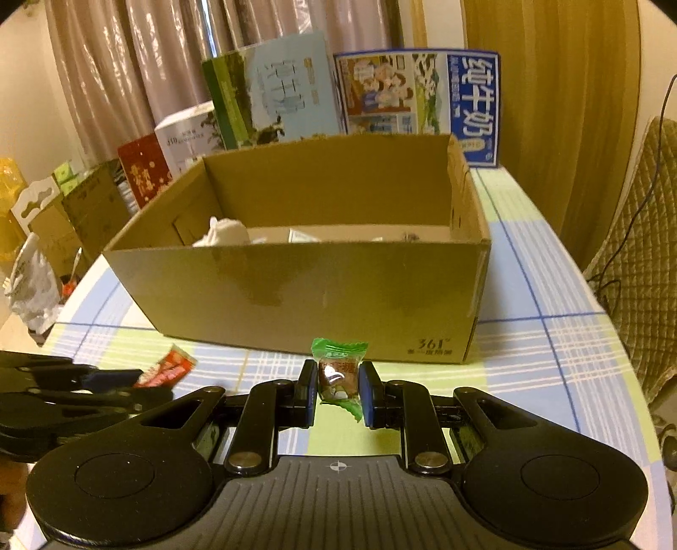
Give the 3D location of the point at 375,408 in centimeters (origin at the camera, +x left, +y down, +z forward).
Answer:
(-1.2, 3.5, 9.2)

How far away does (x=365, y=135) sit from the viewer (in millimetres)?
331

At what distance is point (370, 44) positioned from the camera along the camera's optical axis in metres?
1.05

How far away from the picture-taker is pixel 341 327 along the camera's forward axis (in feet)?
0.81

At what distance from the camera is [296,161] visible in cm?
37.2

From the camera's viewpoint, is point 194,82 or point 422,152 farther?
point 194,82

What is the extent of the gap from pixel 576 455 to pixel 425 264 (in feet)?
0.48

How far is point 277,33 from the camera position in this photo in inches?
40.06

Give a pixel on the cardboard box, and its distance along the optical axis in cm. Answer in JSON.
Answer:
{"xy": [339, 292], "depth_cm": 21.7}

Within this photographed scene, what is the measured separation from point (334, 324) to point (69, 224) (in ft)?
3.92

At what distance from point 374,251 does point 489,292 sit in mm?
187

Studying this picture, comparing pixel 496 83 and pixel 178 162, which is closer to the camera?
pixel 496 83

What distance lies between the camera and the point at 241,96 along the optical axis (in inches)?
17.01

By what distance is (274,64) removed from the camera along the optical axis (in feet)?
1.29

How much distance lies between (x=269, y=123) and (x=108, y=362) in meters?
0.44

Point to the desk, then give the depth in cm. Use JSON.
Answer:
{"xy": [550, 339], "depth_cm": 25.5}

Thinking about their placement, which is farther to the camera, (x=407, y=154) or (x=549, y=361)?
(x=407, y=154)

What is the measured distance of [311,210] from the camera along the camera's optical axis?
0.42 meters

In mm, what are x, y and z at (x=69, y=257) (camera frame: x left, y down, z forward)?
(1064, -140, 915)
